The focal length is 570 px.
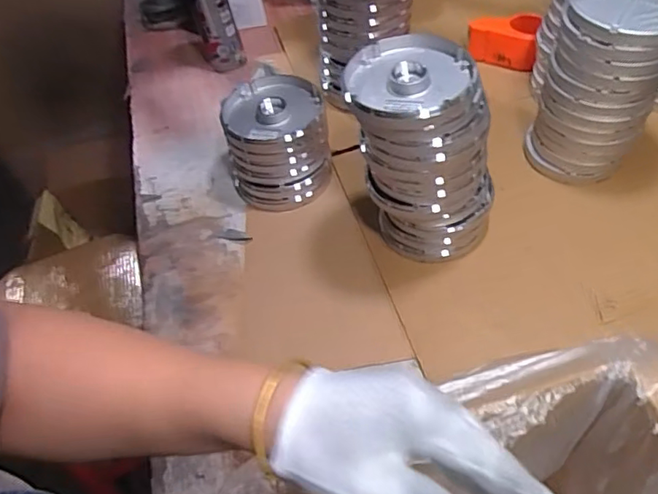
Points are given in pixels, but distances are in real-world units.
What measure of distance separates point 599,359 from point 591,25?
38.5 cm

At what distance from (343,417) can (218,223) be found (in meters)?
0.556

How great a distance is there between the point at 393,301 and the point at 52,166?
104.4 centimetres

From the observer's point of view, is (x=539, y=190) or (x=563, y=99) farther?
(x=539, y=190)

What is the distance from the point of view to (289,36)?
1.024 meters

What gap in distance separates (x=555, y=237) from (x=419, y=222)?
7.71 inches

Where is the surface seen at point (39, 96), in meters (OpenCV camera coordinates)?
(-0.635, -0.334, 1.346)

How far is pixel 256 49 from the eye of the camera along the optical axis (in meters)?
1.055

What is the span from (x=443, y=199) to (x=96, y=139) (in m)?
1.057

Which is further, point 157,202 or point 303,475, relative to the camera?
point 157,202

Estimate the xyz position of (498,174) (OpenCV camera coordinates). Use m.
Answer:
(0.230, -0.098, 0.744)

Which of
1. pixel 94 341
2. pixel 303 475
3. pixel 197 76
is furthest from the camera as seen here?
pixel 197 76

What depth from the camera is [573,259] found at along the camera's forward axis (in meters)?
0.680

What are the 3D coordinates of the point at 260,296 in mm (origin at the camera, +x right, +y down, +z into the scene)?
(-82, 61, 712)

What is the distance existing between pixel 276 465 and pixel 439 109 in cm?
36.3

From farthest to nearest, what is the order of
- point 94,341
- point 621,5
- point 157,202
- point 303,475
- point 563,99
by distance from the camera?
point 157,202 → point 563,99 → point 621,5 → point 94,341 → point 303,475

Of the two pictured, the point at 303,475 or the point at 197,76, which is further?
the point at 197,76

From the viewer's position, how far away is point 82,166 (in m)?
1.414

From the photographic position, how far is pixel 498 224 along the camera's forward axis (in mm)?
713

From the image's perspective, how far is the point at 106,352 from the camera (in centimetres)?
33.4

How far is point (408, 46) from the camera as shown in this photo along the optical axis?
1.979 feet

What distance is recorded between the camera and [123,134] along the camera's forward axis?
4.609 feet

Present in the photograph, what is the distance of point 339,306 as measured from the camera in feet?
2.264
